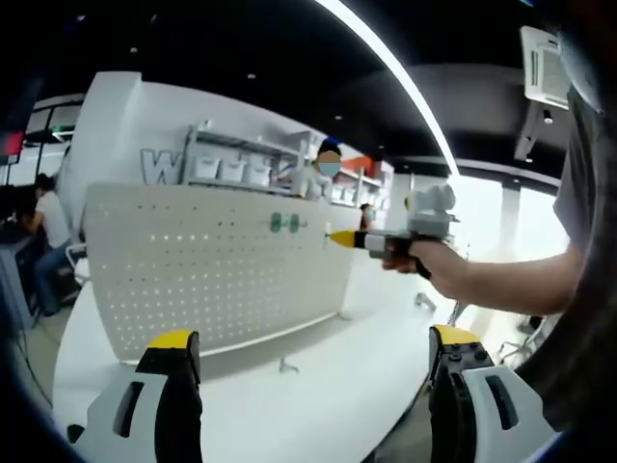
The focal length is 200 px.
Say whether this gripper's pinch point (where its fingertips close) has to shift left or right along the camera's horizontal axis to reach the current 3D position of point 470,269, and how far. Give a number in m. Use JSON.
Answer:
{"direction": "right", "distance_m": 0.203}

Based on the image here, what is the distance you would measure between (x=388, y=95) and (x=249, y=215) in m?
2.88

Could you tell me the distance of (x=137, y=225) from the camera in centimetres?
24.7

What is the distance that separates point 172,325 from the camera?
1.027ft

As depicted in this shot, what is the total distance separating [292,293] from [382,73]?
2.61 metres

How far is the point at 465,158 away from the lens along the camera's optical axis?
11.451 feet

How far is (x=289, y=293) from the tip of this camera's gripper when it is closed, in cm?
40.8

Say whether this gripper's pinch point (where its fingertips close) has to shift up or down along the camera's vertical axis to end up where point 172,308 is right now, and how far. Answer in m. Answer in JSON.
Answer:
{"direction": "down", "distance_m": 0.090}

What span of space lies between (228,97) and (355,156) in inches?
124.94

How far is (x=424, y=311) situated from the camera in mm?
753

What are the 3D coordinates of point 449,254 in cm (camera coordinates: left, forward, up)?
(-18.2, 22.4, -2.4)

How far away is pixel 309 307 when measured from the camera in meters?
0.58

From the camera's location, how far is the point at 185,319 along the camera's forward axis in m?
0.33

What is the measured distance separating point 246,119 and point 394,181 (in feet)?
14.66

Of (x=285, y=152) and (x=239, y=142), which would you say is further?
(x=285, y=152)

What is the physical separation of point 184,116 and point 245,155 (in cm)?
111.8

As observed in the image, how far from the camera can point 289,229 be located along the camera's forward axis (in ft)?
1.55

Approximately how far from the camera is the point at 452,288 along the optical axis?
213mm

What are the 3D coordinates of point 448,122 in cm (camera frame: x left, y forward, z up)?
(-230.1, 247.6, 188.6)

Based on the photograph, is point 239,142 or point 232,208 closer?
point 232,208

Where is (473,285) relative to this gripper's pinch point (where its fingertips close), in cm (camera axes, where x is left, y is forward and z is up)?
(-20.4, 6.6, -1.1)

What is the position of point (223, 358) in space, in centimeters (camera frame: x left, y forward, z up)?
(20.4, 37.9, -28.3)

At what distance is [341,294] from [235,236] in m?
0.45

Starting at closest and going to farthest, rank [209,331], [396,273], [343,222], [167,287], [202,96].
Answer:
1. [167,287]
2. [209,331]
3. [343,222]
4. [396,273]
5. [202,96]

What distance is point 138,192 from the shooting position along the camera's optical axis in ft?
0.78

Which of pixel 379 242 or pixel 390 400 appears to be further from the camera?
pixel 390 400

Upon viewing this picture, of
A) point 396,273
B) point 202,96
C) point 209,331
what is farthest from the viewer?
point 202,96
